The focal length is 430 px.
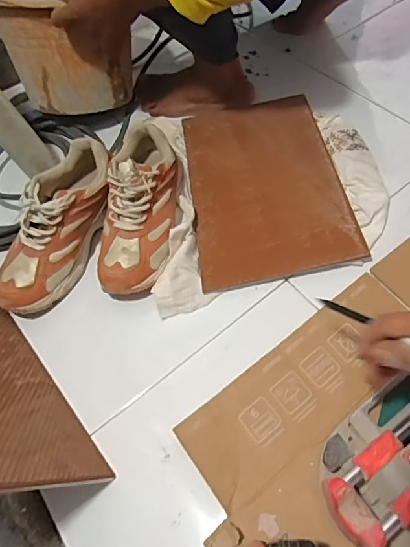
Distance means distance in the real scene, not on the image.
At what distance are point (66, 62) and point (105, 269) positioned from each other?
15.63 inches

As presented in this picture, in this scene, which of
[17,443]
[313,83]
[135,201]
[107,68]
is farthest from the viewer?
[313,83]

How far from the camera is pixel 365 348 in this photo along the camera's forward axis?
389mm

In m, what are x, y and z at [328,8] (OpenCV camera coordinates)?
(0.303, -0.652, 0.982)

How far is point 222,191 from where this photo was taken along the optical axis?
731mm

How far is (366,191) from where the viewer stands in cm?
66.9

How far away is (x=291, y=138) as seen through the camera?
75.0 cm

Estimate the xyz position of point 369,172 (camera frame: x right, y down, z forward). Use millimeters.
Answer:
(281, -173, 692)

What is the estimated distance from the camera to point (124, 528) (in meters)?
0.499

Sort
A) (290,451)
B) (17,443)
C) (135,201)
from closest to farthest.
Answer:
(17,443) → (290,451) → (135,201)

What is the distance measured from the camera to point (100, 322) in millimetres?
663

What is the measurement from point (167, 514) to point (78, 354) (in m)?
0.247

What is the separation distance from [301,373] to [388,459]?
0.552 ft

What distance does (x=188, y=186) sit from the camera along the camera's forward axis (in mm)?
750

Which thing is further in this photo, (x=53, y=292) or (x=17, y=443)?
(x=53, y=292)

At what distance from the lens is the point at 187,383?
1.963 feet

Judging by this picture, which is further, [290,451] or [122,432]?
[122,432]

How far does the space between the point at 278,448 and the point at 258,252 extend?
0.266 meters

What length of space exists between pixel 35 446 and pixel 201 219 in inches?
15.26

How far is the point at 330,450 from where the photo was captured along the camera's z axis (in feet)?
1.515

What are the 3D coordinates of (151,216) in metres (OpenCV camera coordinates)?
(-0.075, -0.086, 0.650)

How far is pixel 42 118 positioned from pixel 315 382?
71.2 centimetres

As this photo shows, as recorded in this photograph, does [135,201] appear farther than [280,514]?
Yes
